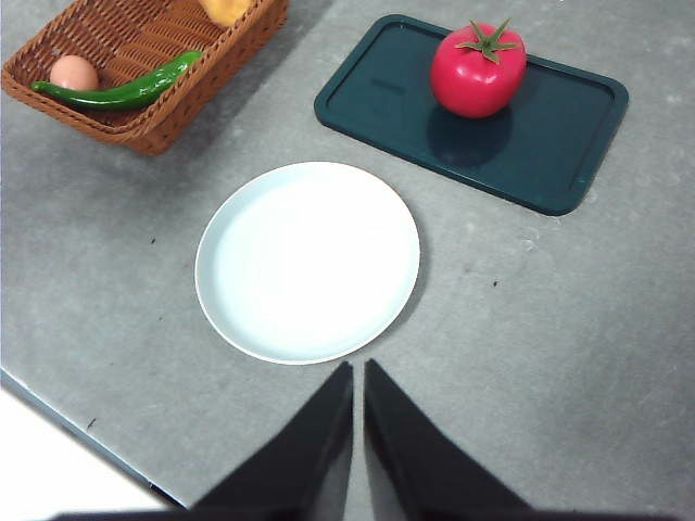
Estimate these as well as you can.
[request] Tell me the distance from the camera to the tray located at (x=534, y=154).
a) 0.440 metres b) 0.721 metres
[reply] a)
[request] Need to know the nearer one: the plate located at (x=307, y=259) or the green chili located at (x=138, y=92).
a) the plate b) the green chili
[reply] a)
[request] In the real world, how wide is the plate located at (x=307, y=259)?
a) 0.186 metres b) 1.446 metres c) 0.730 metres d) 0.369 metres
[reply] a)
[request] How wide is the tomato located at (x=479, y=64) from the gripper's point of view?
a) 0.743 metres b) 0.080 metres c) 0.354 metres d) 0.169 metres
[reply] b)
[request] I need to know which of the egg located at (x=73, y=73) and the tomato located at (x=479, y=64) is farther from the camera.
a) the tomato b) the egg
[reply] b)
